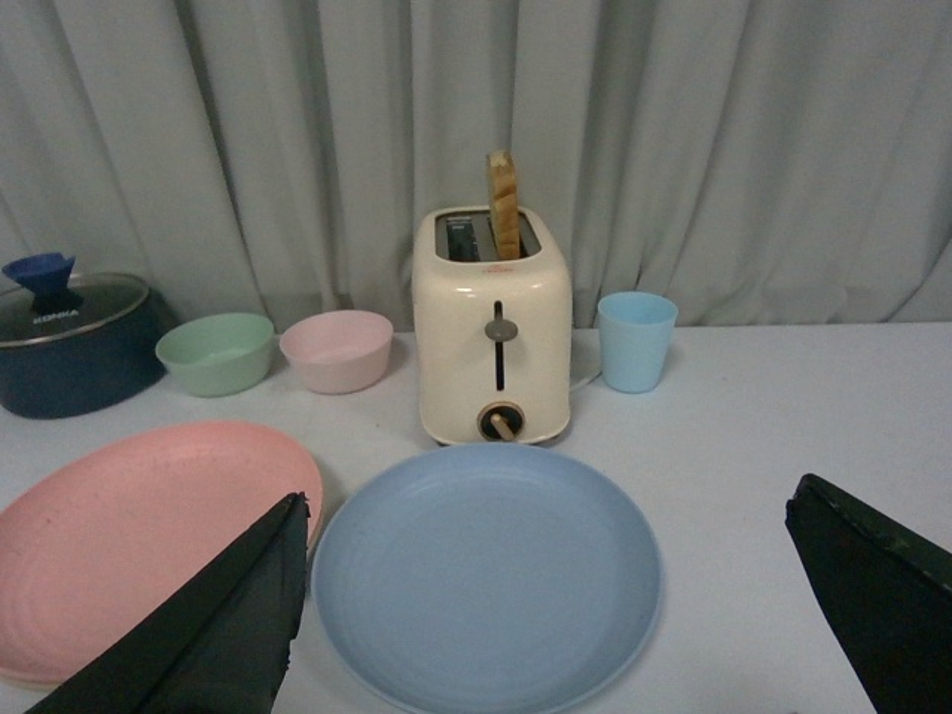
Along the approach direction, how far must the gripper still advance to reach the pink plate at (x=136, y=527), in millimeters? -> 248 mm
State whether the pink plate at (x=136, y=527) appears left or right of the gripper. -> Left
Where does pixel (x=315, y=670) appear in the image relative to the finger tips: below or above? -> Below
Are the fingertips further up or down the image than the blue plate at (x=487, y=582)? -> Up
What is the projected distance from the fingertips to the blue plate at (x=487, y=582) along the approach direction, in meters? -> 0.20 m
